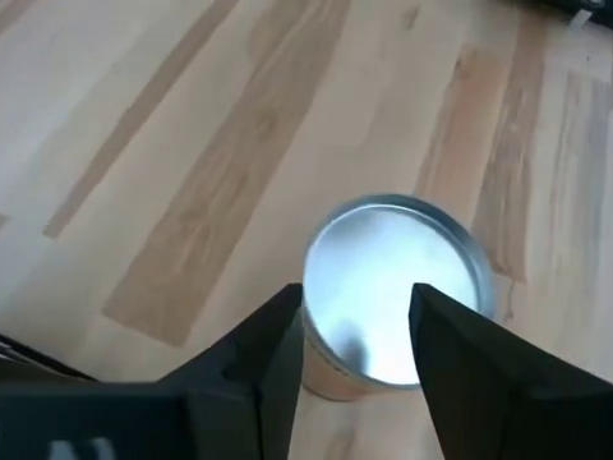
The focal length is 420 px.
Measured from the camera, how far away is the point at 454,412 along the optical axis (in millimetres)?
78

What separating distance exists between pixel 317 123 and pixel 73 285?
179mm

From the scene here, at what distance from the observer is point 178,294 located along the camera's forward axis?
227 mm

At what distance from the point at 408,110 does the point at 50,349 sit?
10.54 inches

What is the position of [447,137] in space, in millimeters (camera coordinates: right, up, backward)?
(102, 67, -297)

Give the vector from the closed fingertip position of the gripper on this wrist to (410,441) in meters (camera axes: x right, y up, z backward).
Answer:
(0.040, -0.089, -0.101)

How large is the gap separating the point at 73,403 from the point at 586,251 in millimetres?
314

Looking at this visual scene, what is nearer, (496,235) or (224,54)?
(496,235)

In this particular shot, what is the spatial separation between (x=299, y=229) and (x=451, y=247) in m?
0.117

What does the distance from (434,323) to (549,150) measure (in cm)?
28.0

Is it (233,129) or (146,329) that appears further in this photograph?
(233,129)

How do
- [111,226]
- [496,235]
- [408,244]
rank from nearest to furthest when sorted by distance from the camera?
[408,244] < [111,226] < [496,235]

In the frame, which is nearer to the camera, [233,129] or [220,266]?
[220,266]

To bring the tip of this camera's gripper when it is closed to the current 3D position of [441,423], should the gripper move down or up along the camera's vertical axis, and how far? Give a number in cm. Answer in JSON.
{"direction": "down", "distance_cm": 2.1}

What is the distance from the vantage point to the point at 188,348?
0.216m

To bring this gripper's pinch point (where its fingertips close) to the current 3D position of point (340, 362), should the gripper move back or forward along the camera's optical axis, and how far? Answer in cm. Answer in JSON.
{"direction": "forward", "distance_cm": 2.1}

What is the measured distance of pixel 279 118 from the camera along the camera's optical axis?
0.937 feet

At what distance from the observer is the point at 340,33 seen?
328mm

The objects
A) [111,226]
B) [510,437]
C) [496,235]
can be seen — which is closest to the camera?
[510,437]

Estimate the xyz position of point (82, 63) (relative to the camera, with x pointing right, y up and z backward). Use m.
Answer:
(-0.152, 0.113, -0.284)

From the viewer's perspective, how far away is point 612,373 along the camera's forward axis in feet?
0.780

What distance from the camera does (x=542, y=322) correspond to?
246 millimetres

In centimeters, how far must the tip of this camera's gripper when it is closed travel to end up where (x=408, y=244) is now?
4.9

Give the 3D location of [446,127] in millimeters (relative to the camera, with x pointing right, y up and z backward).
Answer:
(103, 75, -301)

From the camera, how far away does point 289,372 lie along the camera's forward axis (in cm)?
7.7

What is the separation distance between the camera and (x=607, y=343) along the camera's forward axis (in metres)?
0.245

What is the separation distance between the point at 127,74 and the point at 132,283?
14.9 centimetres
